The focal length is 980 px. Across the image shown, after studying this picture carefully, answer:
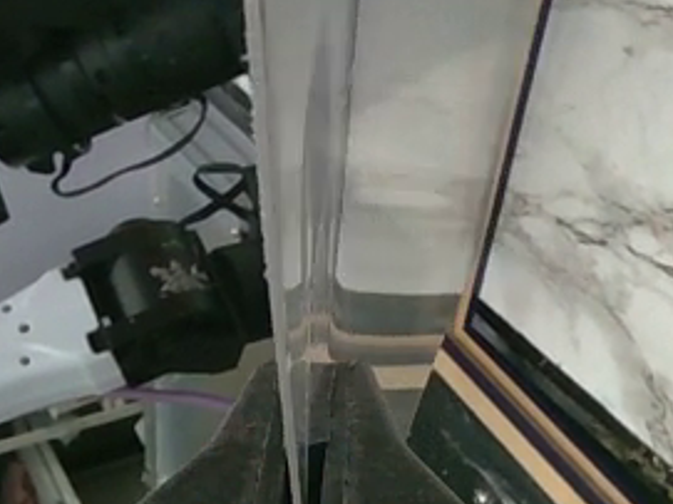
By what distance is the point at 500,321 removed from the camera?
18.65 inches

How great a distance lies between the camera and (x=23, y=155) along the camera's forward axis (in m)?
0.378

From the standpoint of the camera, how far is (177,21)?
0.356m

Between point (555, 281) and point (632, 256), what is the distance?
0.167 feet

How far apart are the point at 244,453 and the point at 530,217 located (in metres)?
0.350

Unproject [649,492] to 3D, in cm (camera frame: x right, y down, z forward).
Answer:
(13.3, 10.2, 41.0)

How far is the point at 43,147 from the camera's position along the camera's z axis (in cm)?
37.8

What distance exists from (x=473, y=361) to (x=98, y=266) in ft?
0.703

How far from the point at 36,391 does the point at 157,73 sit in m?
0.237

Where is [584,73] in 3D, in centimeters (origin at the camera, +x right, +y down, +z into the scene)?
(9.9, -7.1, 38.7)

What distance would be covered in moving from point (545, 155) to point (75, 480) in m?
2.876

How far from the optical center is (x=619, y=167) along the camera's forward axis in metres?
0.381

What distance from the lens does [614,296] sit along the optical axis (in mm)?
400

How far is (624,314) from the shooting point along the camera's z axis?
0.398m

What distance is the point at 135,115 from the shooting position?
1.244 ft

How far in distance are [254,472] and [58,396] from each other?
47.0 cm

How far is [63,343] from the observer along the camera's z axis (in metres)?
0.524

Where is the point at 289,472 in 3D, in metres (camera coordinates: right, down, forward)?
(-0.005, 0.022, 0.096)
